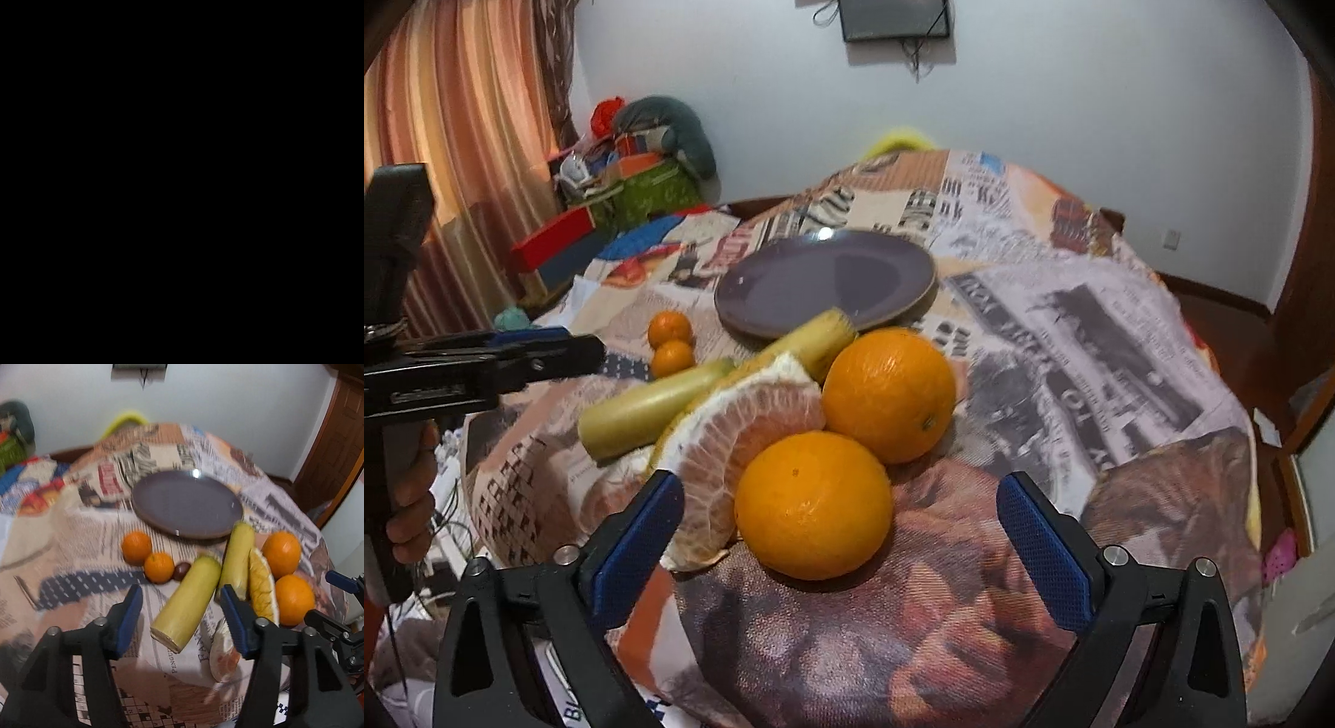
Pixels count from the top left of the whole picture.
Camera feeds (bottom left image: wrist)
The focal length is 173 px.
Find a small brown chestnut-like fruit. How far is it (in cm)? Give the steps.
Pixel: (182, 571)
Edge pixels: (174, 580), (186, 561)
Apparent span = √((186 − 174)² + (580 − 561)²) = 22 px
True span ≈ 2.5 cm
Distance = focal length × true span / apparent span = 173 × 2.5 / 22 = 19.7 cm
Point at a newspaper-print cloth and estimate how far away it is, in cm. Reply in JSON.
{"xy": [70, 546], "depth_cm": 18.5}
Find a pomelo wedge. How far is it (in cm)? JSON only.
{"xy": [261, 585], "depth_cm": 14.8}
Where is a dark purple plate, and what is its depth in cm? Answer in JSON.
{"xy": [187, 504], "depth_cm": 29.0}
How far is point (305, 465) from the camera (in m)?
1.659
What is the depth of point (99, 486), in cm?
27.4
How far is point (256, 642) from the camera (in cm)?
6.4
